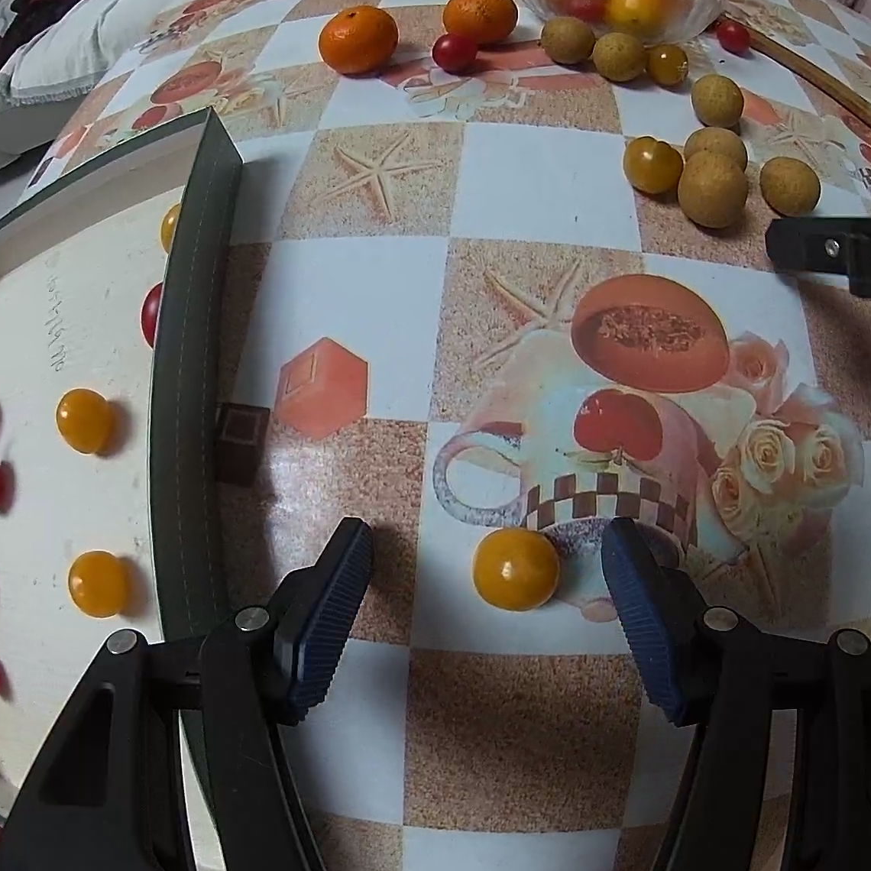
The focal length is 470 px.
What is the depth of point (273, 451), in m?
0.13
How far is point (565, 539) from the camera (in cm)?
12.3
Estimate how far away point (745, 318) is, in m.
0.14
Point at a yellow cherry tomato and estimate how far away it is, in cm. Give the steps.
Position in the image: (513, 559)
Edge pixels: (472, 569), (558, 569)
Span in pixels = 558 − 472 = 86 px
Real span ≈ 2.1 cm
Depth = focal length × real span / span in pixels = 470 × 2.1 / 86 = 11.5 cm
